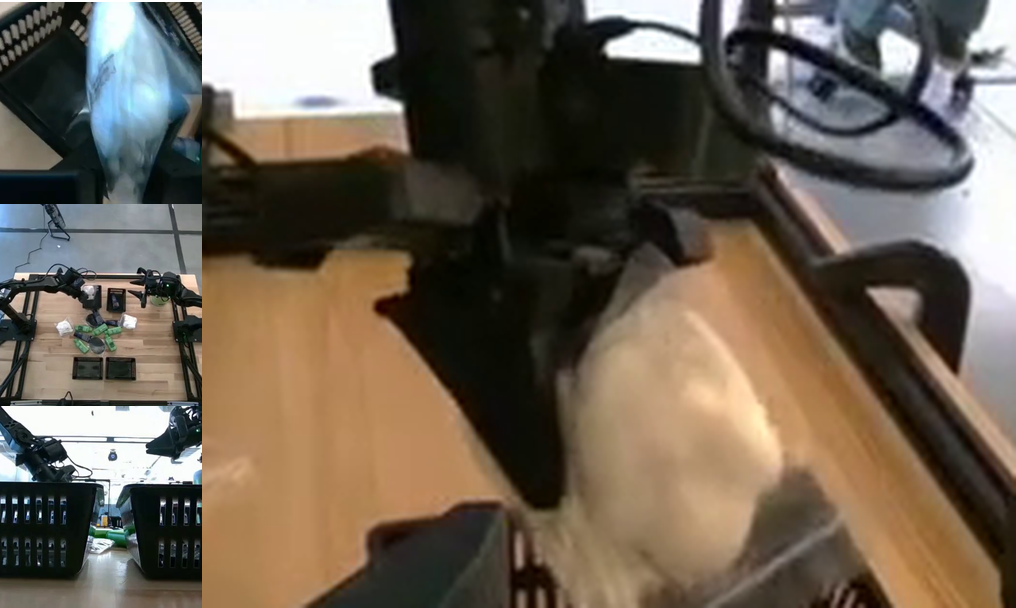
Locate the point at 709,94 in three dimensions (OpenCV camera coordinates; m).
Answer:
(0.029, -0.059, 0.351)

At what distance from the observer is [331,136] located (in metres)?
0.78

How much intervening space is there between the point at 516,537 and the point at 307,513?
0.12 metres

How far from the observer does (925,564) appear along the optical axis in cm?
47.8

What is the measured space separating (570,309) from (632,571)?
79 millimetres

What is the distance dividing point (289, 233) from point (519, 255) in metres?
0.07

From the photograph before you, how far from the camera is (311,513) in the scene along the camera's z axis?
492 mm

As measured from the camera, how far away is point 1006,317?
2266 millimetres

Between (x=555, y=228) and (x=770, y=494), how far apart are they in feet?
0.33

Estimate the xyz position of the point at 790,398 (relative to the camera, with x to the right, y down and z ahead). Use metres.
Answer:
(0.084, 0.043, 0.571)

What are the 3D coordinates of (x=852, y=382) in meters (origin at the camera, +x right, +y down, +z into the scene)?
(0.114, 0.037, 0.582)

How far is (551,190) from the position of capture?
0.37 m

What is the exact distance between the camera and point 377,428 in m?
0.54

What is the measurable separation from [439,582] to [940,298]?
0.57m

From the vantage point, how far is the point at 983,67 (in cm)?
335.9

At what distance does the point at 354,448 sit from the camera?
529 millimetres

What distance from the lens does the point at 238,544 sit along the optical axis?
47.5 cm
